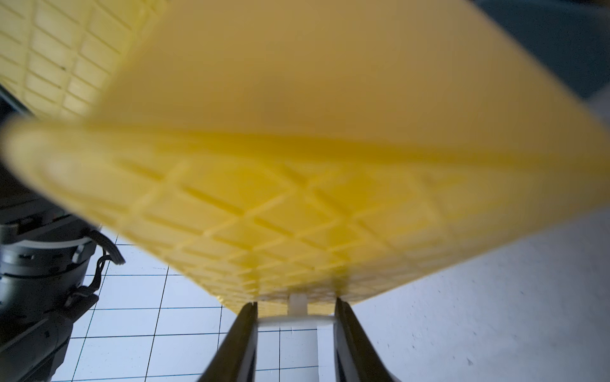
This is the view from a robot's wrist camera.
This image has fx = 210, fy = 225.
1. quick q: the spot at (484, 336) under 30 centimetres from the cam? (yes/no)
Yes
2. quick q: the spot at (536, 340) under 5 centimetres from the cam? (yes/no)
No
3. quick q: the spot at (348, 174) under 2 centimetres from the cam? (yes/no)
No
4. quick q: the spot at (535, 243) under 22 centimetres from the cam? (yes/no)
Yes
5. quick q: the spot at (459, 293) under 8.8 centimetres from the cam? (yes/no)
No
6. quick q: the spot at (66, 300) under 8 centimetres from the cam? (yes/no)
No
